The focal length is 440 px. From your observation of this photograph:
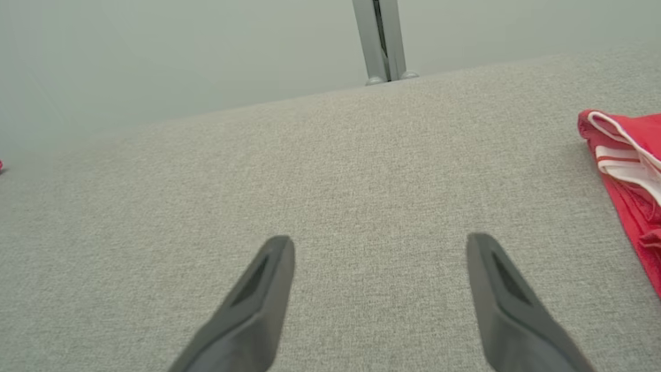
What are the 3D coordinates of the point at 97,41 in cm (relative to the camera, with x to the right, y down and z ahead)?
(-45.9, -28.4, 90.5)

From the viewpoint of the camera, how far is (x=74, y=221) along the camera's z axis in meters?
0.38

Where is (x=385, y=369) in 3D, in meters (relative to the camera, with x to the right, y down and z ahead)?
(0.027, 0.089, 0.204)

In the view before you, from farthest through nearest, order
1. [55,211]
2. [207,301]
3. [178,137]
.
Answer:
1. [178,137]
2. [55,211]
3. [207,301]

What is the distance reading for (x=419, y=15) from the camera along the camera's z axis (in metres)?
0.80

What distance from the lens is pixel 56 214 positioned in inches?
15.76

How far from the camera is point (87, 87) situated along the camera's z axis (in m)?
0.97

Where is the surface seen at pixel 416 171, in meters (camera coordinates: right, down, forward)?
(0.063, -0.010, 0.317)

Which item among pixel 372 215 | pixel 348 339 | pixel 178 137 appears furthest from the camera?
pixel 178 137

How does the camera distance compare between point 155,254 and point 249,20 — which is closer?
point 155,254

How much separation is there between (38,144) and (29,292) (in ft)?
2.92

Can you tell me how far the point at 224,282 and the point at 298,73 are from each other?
680 mm

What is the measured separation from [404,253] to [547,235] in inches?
3.25

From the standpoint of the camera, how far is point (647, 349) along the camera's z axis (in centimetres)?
17.9

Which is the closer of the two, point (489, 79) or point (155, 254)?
point (155, 254)

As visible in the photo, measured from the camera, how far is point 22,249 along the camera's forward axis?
1.206 ft

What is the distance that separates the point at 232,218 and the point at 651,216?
265 millimetres

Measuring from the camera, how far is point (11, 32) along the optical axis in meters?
0.92

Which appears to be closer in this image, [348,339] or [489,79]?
[348,339]

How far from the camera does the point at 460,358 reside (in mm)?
199

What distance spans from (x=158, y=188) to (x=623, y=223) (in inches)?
13.86

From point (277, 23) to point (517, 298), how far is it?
2.752ft

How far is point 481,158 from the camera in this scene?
0.31 m
